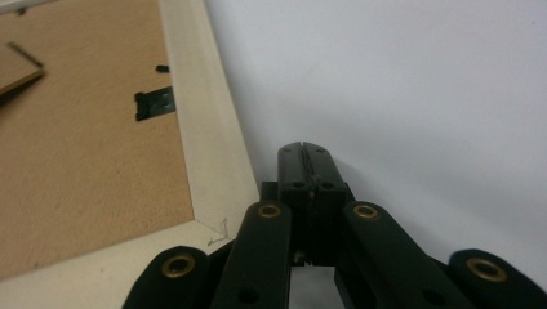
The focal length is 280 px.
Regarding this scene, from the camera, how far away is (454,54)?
0.462 feet

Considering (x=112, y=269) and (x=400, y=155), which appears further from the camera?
(x=400, y=155)

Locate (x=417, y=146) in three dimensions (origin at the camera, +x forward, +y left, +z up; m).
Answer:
(0.120, -0.062, 0.003)

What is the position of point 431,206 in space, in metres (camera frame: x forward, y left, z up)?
(0.108, -0.062, -0.020)

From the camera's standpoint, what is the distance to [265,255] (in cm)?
5.7

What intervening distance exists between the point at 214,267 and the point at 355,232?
0.107 feet

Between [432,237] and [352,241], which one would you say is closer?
[352,241]

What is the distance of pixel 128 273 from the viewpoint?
0.096 meters

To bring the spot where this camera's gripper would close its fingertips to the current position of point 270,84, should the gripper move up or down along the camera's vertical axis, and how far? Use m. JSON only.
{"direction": "up", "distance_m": 0.042}

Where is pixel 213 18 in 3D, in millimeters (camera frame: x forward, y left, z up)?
(170, 36, 83)

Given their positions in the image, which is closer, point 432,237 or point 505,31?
point 432,237

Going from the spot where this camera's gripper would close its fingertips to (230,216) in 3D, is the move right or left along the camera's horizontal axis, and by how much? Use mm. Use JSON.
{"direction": "left", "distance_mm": 24}

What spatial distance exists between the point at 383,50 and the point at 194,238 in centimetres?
12.9

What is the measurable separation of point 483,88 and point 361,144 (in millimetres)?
66

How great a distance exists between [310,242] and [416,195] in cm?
5.7

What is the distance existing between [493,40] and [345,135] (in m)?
0.097

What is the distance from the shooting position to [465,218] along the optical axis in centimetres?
10.5

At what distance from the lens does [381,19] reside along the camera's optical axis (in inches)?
6.15

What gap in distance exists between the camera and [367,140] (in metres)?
0.123

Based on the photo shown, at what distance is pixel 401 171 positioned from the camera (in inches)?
4.55

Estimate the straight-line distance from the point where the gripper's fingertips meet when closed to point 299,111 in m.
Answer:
0.034

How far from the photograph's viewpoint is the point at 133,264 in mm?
98

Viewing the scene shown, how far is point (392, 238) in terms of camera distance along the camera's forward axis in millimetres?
61

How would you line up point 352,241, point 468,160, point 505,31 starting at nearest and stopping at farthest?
point 352,241
point 468,160
point 505,31

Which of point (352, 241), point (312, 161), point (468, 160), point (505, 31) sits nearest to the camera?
point (352, 241)

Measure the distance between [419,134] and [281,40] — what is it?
8.7 centimetres

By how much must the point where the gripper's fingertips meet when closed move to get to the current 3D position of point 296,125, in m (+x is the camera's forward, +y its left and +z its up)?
(0.018, -0.002, 0.020)
